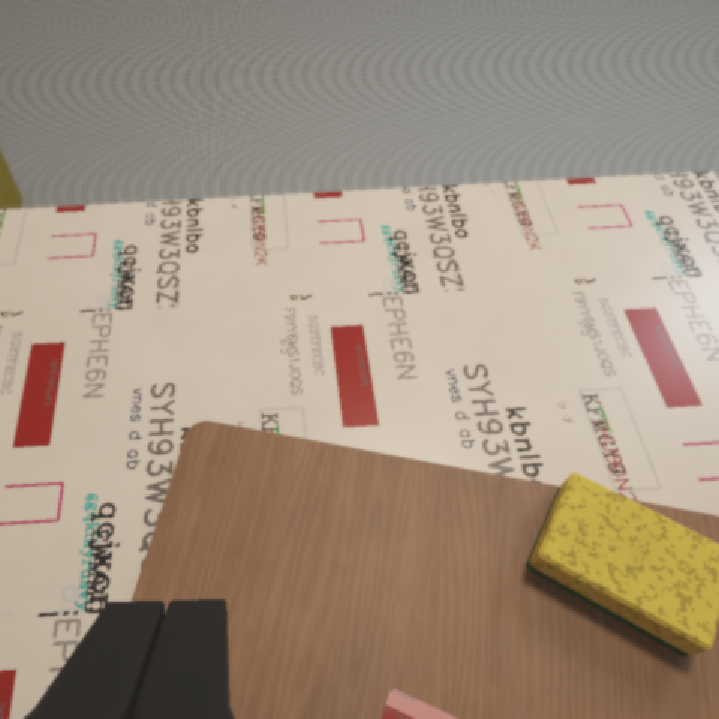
<question>How far away is the sponge at (x=632, y=565) from the hand's fingertips?
[a] 0.812 m
[b] 0.330 m
[c] 0.211 m
[d] 0.518 m</question>
<answer>b</answer>
<question>How far away is the surface at (x=364, y=267) from the hand's fingertips?
[a] 0.428 m
[b] 0.208 m</question>
<answer>a</answer>
<question>How far away is the surface at (x=162, y=441) from the hand's fingertips?
[a] 0.210 m
[b] 0.135 m
[c] 0.086 m
[d] 0.328 m</question>
<answer>d</answer>
